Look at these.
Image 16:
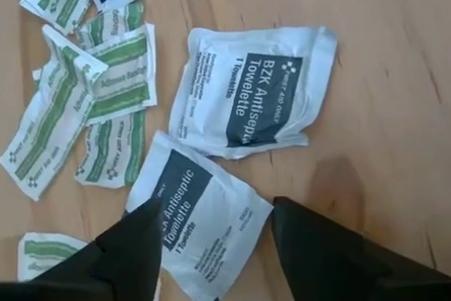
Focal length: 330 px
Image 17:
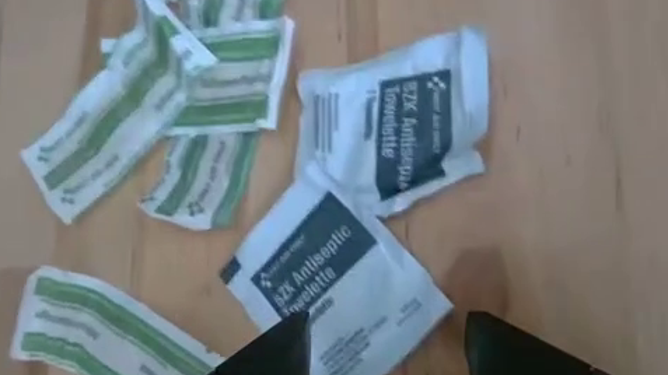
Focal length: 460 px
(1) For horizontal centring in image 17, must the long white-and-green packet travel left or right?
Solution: Right.
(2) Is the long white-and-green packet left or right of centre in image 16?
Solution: Left.
